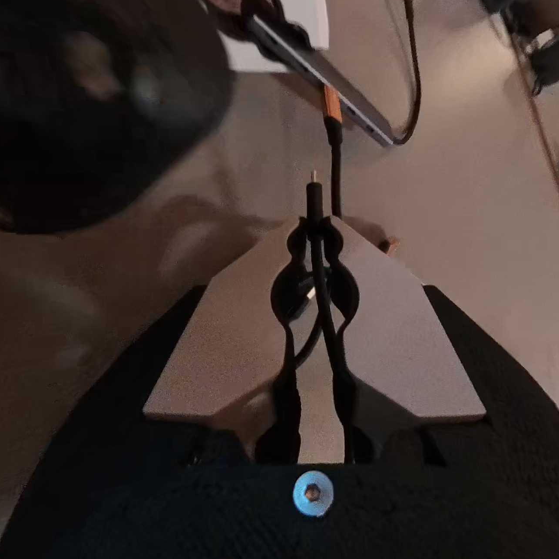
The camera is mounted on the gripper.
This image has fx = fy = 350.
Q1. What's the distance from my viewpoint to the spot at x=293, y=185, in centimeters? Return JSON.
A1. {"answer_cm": 20.1}

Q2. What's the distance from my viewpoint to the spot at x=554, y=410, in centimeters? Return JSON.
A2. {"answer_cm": 6.2}

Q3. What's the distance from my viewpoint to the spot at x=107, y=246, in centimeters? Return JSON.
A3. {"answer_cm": 15.2}

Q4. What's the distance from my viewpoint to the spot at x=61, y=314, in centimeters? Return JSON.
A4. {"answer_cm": 14.3}

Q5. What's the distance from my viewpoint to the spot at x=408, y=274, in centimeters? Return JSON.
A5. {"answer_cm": 9.7}

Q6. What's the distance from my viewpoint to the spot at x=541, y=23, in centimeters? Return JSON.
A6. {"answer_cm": 42.1}

